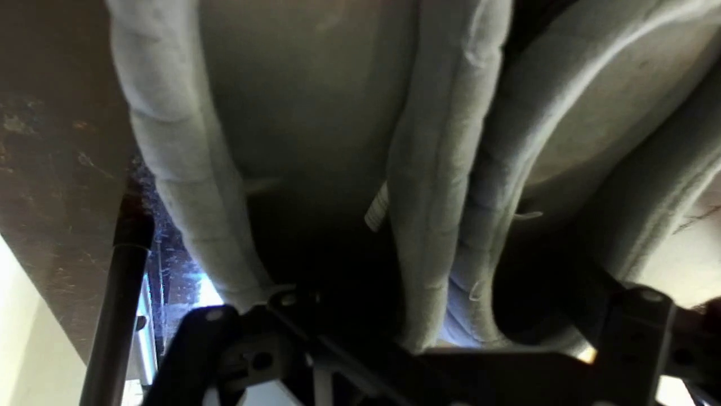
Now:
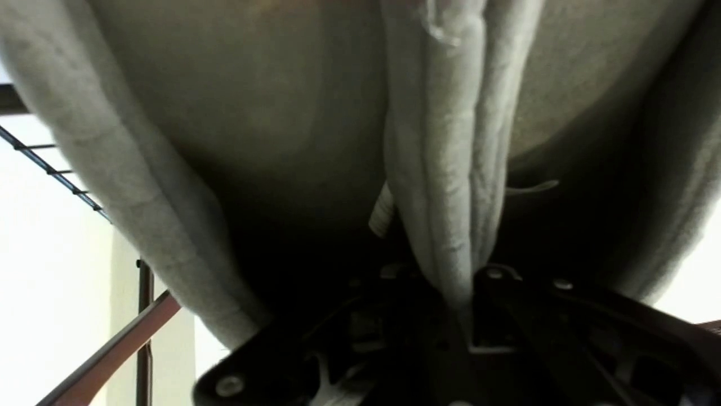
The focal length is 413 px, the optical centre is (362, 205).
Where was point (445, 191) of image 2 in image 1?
moved
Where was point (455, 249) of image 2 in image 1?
moved
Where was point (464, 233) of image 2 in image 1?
moved
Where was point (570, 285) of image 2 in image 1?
on the gripper
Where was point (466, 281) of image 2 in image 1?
on the gripper
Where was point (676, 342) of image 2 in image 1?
on the gripper
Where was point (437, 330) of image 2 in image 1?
on the gripper
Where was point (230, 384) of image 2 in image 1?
on the gripper
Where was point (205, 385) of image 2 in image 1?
on the gripper
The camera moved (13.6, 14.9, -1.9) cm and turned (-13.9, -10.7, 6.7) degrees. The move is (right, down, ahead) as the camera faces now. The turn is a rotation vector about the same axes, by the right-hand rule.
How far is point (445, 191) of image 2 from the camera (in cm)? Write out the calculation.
Match in image 1: it moved, so can't triangulate
Depth ≈ 10.4 cm
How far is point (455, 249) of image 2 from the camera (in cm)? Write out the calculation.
Match in image 1: it moved, so can't triangulate
Depth ≈ 11.1 cm
